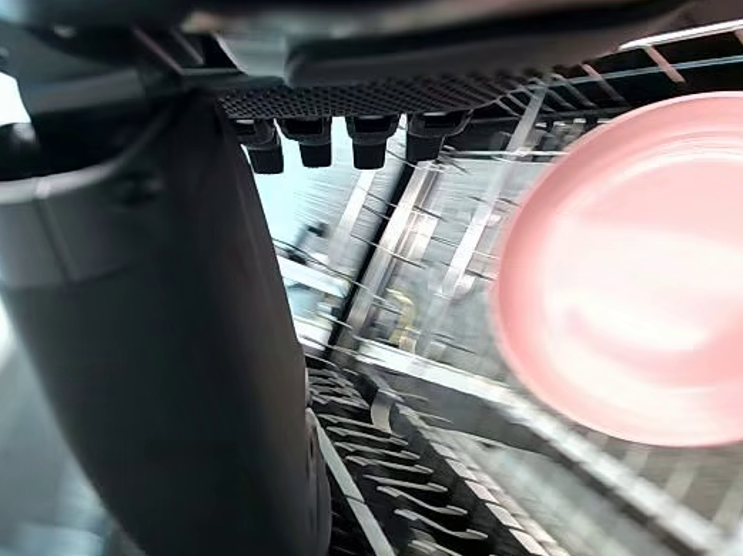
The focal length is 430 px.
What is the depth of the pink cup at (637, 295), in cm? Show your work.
Actual size ≈ 19.0 cm
Edge pixels: (637, 110), (637, 441)
Size in pixels = 441 − 110 = 331 px
Distance = focal length × actual size / size in pixels = 430 × 19.0 / 331 = 24.7 cm
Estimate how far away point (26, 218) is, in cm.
4.6
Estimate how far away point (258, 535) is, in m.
0.071
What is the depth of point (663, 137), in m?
0.258
